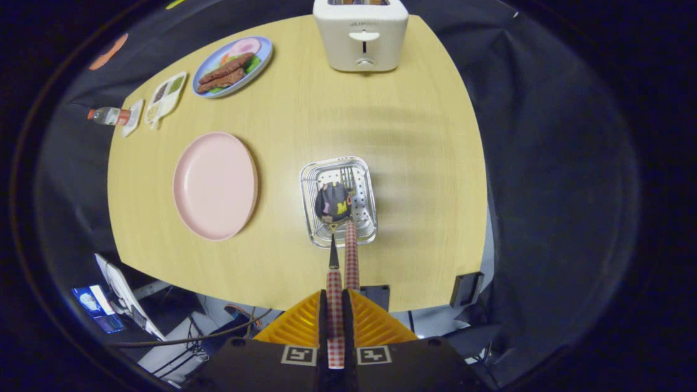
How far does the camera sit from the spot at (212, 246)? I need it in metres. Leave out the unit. 0.316
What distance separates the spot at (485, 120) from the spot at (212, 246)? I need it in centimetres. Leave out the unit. 107.0
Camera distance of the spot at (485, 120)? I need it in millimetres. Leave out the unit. 684
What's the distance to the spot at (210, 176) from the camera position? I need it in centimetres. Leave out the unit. 31.6
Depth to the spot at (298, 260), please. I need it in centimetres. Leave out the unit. 31.2
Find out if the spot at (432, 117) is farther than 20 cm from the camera Yes.
